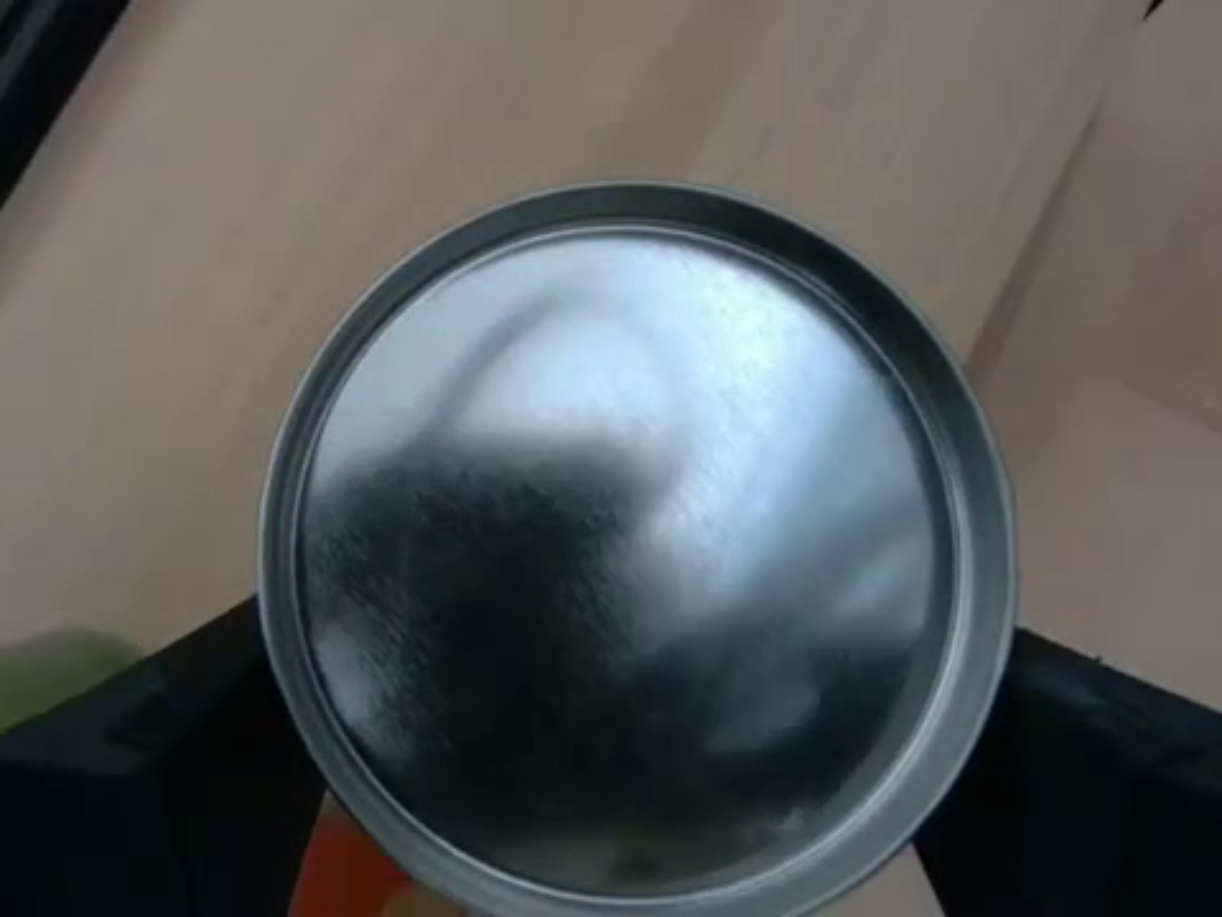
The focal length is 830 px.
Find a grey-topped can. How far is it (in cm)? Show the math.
Position in the image: (640, 533)
Opposite edges: (260, 550), (1011, 550)
Apparent size = 1011 - 260 = 751 px
Actual size ≈ 6.9 cm
Distance = focal length × actual size / apparent size = 830 × 6.9 / 751 = 7.6 cm
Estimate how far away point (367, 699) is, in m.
0.076
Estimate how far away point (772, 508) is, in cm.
7.7
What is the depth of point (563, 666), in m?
0.076
